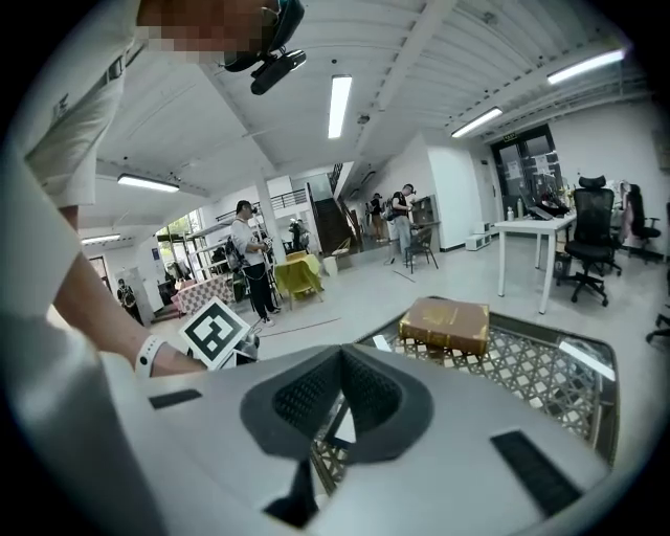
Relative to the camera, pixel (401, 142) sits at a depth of 329.2 cm.
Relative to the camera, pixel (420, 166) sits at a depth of 315.3 cm.
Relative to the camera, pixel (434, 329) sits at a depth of 33.5 cm.
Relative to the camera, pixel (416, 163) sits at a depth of 324.9 cm.
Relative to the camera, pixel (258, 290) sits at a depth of 203.6 cm.
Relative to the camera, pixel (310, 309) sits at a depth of 224.8 cm.
